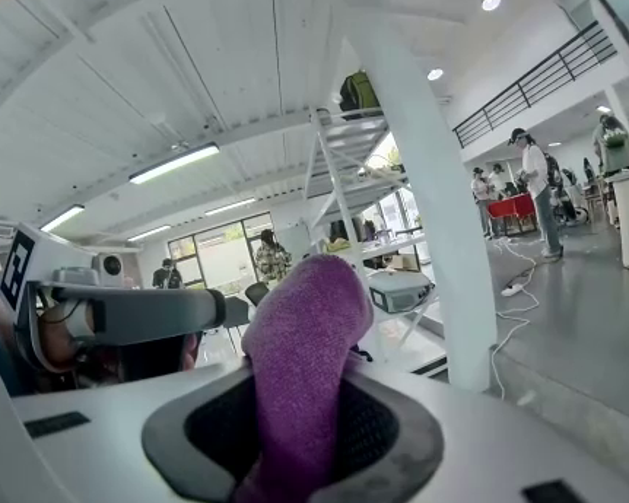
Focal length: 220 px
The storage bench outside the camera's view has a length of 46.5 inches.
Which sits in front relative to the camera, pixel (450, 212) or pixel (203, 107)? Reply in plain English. Comparing pixel (450, 212) with pixel (203, 107), the nearer to the camera is pixel (450, 212).
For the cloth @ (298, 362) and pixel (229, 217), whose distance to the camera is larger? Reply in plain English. Of the cloth @ (298, 362) and pixel (229, 217), the more distant from the viewpoint is pixel (229, 217).
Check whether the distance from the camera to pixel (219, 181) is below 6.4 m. yep
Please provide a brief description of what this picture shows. A fuzzy purple item stands upright in front of the camera on a white surface, with a bright indoor space containing shelving and several people in the background.
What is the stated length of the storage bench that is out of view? The storage bench is stated to be 46.5 inches long.
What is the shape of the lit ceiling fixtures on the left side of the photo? Long, narrow strips
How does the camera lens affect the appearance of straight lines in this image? The wide-angle lens makes straight lines appear tilted and curved.
